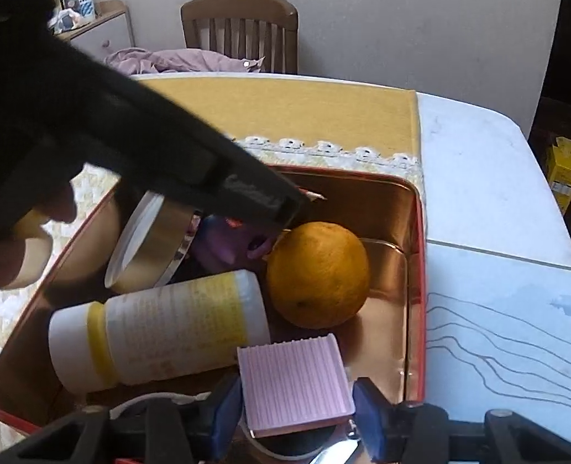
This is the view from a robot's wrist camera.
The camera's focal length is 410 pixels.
[INFO] range to the spot at 550,121: 201.2 cm
[INFO] depth at the pink ribbed block at 292,391: 13.8 cm
[INFO] distance between the pink ribbed block at 292,391 and the spot at 144,221: 14.4 cm
[INFO] the spot at 97,172 range from camera: 37.8 cm
[INFO] lens-to-spot at 144,221 distance: 23.5 cm
[INFO] estimated depth of the spot at 402,63: 109.5 cm
